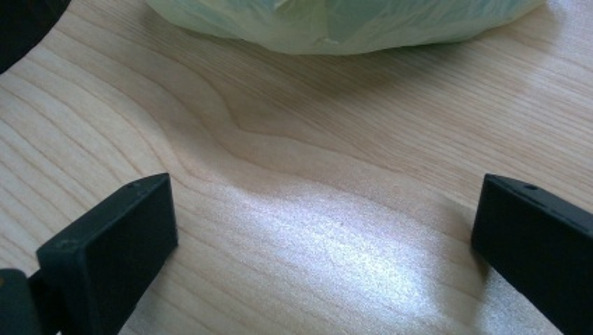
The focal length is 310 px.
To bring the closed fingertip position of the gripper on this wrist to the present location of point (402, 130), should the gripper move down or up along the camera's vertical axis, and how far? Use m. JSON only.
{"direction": "up", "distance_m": 0.021}

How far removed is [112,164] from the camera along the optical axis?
0.363ft

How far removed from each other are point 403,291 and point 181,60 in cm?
12.5

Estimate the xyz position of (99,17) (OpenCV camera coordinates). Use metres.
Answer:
(-0.094, -0.072, 0.145)

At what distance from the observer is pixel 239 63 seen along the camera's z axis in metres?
0.132

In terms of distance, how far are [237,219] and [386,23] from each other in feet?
0.260

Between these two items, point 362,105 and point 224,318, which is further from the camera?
point 362,105

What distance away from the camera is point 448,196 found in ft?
0.347

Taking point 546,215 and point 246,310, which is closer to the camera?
point 546,215

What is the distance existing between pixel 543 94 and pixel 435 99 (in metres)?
0.045

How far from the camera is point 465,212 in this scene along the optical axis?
0.103 meters

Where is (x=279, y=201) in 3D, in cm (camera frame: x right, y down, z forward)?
(-0.6, 1.2, 10.5)

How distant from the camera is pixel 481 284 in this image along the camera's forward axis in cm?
9.3

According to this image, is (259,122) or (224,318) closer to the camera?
(224,318)

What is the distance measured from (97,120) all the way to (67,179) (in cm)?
2.5

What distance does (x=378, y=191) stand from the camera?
10.6cm

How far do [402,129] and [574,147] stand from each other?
2.53 inches

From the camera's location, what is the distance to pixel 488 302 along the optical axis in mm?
91

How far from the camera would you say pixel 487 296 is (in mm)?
92

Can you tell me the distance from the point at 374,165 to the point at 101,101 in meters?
0.112

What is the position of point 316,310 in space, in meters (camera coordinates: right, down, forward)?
(0.006, 0.043, 0.090)

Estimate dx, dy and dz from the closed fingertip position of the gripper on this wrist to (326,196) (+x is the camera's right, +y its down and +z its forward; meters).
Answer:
(0.002, 0.004, -0.007)

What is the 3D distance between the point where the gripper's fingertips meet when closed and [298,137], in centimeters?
2.0

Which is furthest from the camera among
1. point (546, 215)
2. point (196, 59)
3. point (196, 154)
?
point (196, 59)

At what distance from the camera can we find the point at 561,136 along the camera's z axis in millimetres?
116

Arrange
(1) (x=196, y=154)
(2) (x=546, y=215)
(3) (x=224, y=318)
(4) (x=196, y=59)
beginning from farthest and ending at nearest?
(4) (x=196, y=59), (1) (x=196, y=154), (3) (x=224, y=318), (2) (x=546, y=215)

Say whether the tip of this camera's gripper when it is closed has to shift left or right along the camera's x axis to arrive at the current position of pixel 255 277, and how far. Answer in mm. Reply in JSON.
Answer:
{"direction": "left", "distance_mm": 21}
